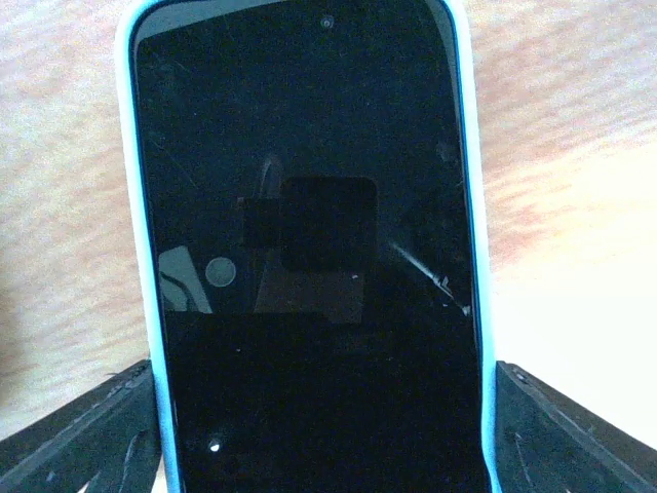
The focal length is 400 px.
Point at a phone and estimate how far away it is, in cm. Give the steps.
Location: (302, 134)
Edges: (137, 258), (485, 234)
Size in the image = sqrt((485 - 137)^2 + (258 - 234)^2) = 349 px
Physical size ≈ 7.9 cm
Depth = focal length * physical size / size in the image = 400 * 7.9 / 349 = 9.1 cm
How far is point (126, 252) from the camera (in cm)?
10.2
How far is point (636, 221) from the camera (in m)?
0.10
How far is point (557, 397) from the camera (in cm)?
7.5
